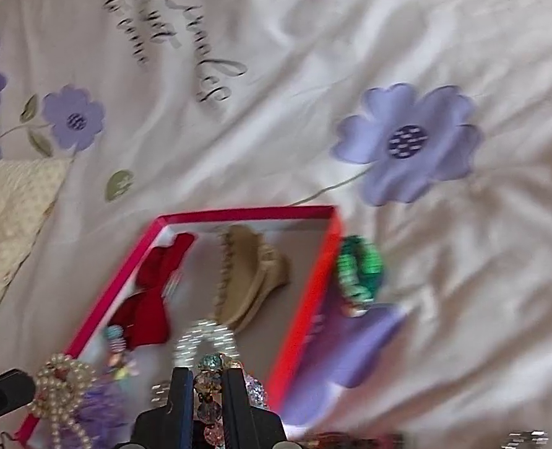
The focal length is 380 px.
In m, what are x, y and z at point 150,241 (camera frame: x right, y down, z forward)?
(-0.138, 0.018, 0.402)

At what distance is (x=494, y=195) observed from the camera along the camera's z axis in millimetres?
286

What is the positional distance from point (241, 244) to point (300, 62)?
0.27 metres

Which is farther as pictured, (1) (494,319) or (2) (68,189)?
(2) (68,189)

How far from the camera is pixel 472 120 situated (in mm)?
341

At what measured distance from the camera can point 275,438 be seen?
8.1 centimetres

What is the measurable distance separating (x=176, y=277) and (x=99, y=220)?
8.65 inches

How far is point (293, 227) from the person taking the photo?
1.152ft

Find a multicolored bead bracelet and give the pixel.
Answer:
[217, 401]

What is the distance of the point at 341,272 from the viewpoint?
288 millimetres

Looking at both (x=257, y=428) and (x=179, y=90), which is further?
(x=179, y=90)

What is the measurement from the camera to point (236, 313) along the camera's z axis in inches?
10.75

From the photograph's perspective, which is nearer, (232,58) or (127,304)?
(127,304)

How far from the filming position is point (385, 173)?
37.2 cm

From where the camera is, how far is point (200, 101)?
505 mm

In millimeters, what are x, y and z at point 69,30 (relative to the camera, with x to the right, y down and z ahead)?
(-311, -331, 494)

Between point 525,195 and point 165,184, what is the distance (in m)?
0.40

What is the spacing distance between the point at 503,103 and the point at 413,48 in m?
0.13
